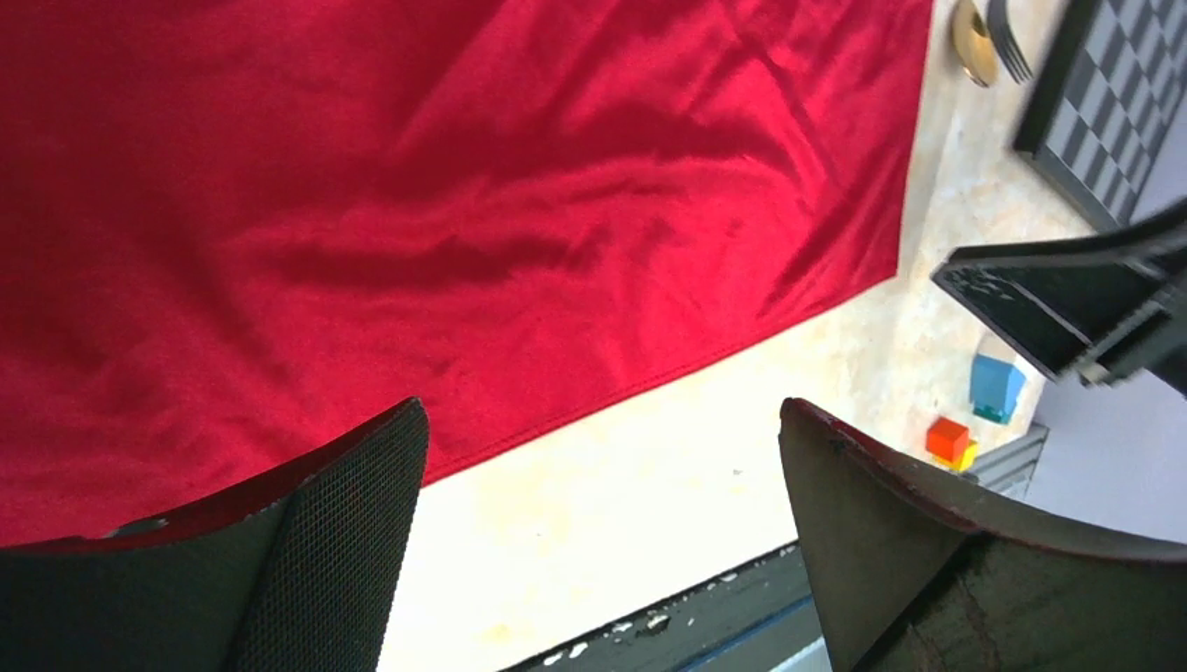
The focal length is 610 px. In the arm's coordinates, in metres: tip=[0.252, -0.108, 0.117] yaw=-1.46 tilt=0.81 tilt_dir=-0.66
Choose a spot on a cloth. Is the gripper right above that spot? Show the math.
Cloth: at (487, 206)
Going straight down, the gripper lands at: (441, 317)
Error right in the image: about 0.021 m
Error up in the image: about 0.040 m
Image right, in the arm's axes = (cos(yaw), sin(yaw)) = (cos(-1.46), sin(-1.46)) = (0.111, -0.994)
Image up, in the arm's axes = (-sin(yaw), cos(yaw)) = (0.994, 0.111)
Move = error right * image right + error up * image up = 0.021 * (0.111, -0.994) + 0.040 * (0.994, 0.111) = (0.042, -0.016) m
Goal = tip + move = (0.252, -0.108) + (0.042, -0.016) = (0.294, -0.124) m
Distance to move = sqrt(0.042^2 + (-0.016)^2) = 0.045 m
Lined up (within 0.02 m)? 0.045 >= 0.02, so no
